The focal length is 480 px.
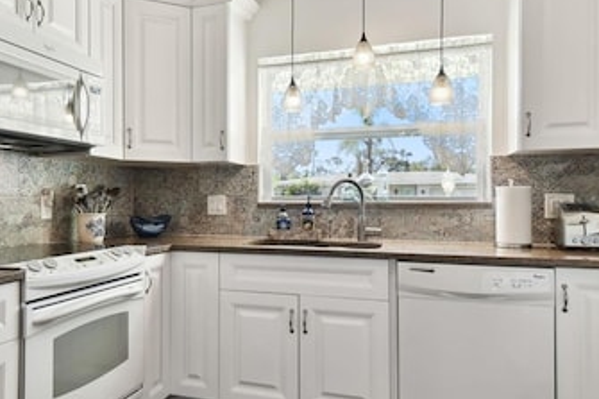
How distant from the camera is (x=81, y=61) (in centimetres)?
211

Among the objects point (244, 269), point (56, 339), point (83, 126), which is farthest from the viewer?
point (244, 269)

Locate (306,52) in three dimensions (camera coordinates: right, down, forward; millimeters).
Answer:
(25, -961, 3117)

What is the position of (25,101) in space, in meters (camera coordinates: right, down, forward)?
(-1.11, -0.40, 1.80)

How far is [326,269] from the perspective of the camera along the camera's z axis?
2396mm

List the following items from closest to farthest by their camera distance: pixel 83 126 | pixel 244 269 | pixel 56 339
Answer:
pixel 56 339, pixel 83 126, pixel 244 269

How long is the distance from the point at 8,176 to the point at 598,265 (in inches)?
105

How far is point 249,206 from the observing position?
3.18 metres

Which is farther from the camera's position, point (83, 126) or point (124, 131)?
point (124, 131)

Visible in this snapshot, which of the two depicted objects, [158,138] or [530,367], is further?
[158,138]

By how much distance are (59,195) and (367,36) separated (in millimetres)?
2078

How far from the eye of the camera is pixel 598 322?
84.8 inches

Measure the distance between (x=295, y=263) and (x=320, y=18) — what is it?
163cm

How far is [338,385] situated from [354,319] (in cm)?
33

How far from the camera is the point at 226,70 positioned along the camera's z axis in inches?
112

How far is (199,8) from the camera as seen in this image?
2830 mm

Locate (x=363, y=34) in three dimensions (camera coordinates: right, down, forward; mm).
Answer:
(357, -974, 2854)

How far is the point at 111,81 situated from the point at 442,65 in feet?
6.32

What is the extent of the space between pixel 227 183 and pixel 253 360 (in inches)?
47.3

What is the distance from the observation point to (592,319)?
216 cm

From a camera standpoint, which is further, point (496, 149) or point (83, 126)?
point (496, 149)

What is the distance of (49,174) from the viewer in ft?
8.08

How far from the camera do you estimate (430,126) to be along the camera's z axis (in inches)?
119
